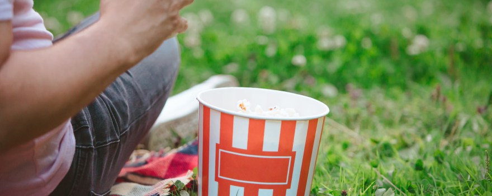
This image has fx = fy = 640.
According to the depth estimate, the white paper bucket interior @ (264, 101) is 35.6 inches from the camera.
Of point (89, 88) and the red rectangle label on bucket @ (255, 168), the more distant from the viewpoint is the red rectangle label on bucket @ (255, 168).
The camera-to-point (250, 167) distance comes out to 31.4 inches.
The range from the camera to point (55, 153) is 28.8 inches.
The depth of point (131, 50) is 26.4 inches.
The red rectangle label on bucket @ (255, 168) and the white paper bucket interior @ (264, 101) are 5.4 inches apart.
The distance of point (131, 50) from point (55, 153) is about 6.3 inches.
